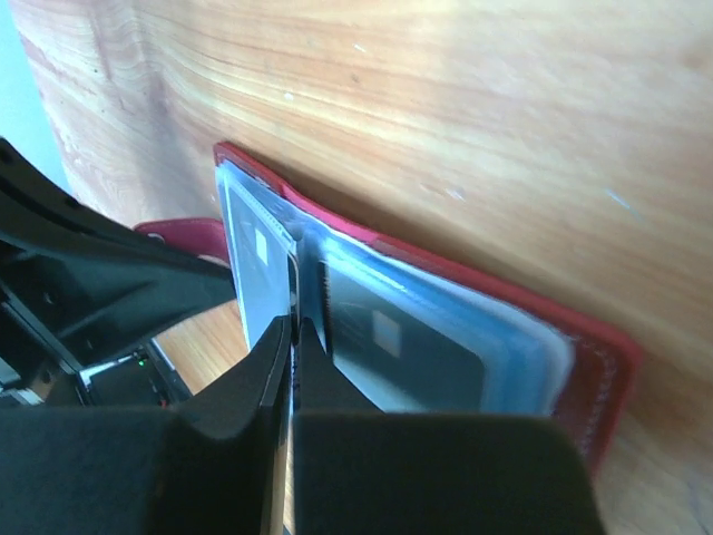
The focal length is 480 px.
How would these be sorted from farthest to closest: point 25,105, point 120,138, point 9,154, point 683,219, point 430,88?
point 25,105 > point 120,138 > point 9,154 > point 430,88 > point 683,219

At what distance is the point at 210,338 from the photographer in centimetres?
30.9

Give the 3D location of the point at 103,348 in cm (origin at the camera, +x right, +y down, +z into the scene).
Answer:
(-11.9, 3.8, 21.5)

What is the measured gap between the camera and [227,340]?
0.926 feet

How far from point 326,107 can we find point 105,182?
333 millimetres

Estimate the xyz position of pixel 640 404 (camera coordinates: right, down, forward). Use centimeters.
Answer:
(5.1, 2.5, 9.2)

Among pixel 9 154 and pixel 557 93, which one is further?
pixel 9 154

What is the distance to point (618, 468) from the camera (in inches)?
3.95

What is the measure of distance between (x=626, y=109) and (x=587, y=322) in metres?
0.037

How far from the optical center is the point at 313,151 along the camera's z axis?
0.141 metres

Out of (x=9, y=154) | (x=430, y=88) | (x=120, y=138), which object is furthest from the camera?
(x=120, y=138)

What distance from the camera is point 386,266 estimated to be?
0.375 ft

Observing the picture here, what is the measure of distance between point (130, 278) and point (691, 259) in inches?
7.49

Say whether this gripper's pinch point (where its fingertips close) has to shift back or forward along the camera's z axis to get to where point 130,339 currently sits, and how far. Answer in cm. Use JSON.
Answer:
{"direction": "forward", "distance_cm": 6.9}

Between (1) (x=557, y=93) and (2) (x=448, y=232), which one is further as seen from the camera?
(2) (x=448, y=232)

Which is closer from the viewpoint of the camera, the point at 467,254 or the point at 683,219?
the point at 683,219

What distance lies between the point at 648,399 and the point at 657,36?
0.060 meters

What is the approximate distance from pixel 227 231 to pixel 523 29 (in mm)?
128

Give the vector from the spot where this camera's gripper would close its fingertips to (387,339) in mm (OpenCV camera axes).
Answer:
(27, -1, -29)

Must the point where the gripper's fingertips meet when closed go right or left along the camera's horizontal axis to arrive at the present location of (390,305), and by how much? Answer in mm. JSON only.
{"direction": "right", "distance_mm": 27}

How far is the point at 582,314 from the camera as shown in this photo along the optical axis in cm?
9.2

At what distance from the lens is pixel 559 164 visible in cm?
8.7

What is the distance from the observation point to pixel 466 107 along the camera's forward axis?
9.7 centimetres

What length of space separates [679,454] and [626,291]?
0.031m

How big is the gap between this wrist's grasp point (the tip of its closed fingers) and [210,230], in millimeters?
94

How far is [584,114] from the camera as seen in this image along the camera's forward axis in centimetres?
8.0

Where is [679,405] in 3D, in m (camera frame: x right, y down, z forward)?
(0.055, 0.023, 0.086)
